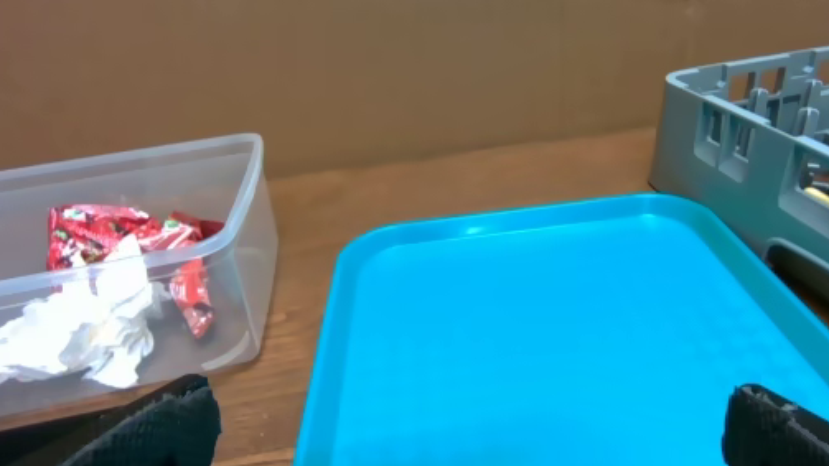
Q1. Teleop check — nudging the hand 21 inches forward, would it still be short of the red wrapper located at x=88, y=228?
A1. no

Q2. How far to the side of the end effector does the red wrapper located at x=88, y=228 lie?
A2. left by 12 inches

